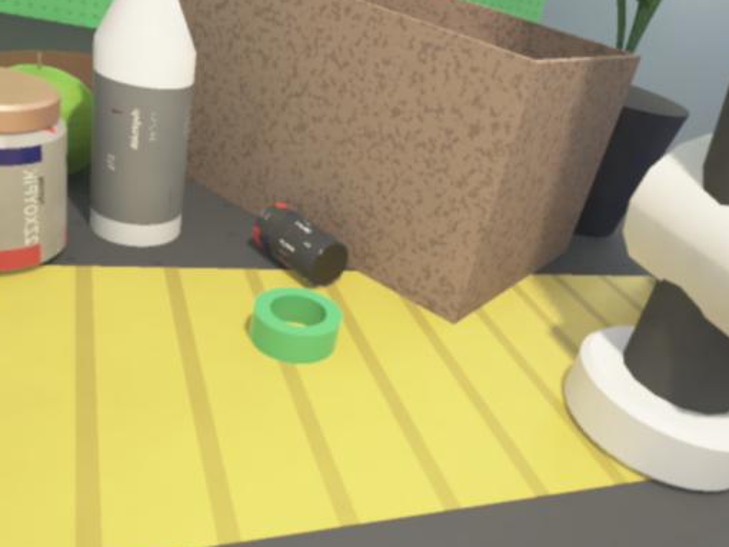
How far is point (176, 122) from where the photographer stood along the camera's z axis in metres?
0.424

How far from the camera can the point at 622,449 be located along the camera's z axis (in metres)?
0.348

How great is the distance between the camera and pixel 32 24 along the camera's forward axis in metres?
0.870

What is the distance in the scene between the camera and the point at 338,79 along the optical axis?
0.447 m

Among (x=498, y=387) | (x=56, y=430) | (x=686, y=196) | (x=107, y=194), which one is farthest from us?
(x=107, y=194)

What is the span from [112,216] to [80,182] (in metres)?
0.095

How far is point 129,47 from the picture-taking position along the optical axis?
392mm

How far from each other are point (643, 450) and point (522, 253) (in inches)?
7.44

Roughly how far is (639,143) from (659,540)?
37.4 cm

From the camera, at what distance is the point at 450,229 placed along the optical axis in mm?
426

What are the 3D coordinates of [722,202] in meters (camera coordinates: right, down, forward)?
(0.165, -0.033, 0.309)

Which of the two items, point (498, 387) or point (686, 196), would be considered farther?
point (498, 387)

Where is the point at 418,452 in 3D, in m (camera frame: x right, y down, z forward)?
(0.026, 0.087, 0.331)

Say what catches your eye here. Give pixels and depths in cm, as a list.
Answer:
- bottle (142,104): 40.7 cm
- battery (300,244): 44.1 cm

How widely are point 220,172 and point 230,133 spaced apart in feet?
0.110

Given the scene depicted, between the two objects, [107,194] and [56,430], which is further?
[107,194]

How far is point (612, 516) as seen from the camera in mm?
318

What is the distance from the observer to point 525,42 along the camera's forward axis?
565mm
